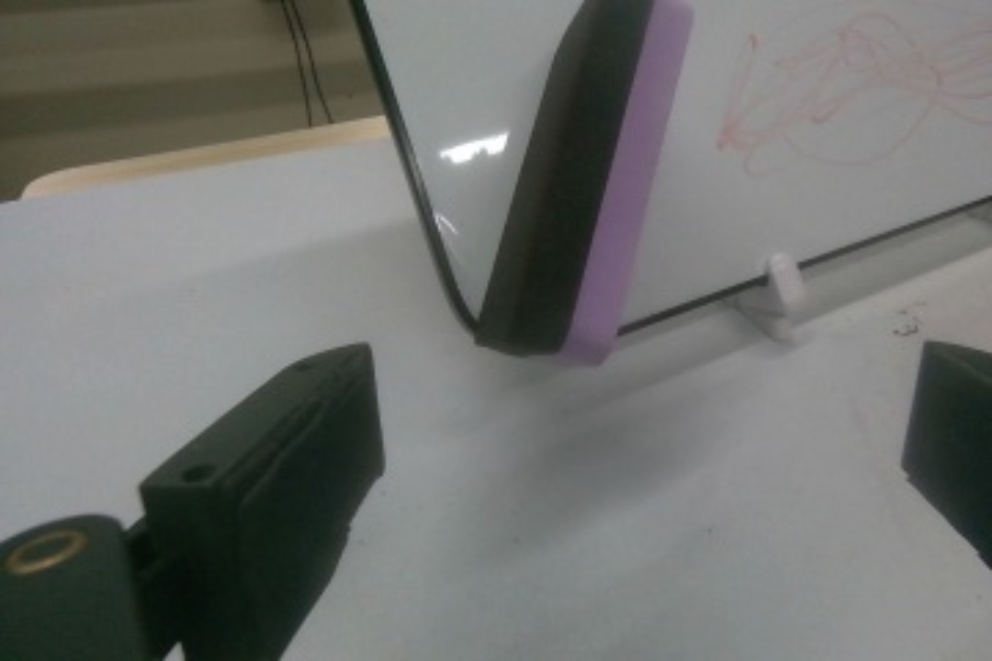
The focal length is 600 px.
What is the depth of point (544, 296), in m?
0.154
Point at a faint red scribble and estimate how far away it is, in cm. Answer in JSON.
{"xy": [839, 97], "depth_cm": 25.3}
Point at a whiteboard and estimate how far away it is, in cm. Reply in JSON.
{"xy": [874, 111], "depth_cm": 26.0}
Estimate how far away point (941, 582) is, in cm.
16.9
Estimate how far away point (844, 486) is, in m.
0.193
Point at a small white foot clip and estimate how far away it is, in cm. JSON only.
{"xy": [764, 304], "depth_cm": 24.1}
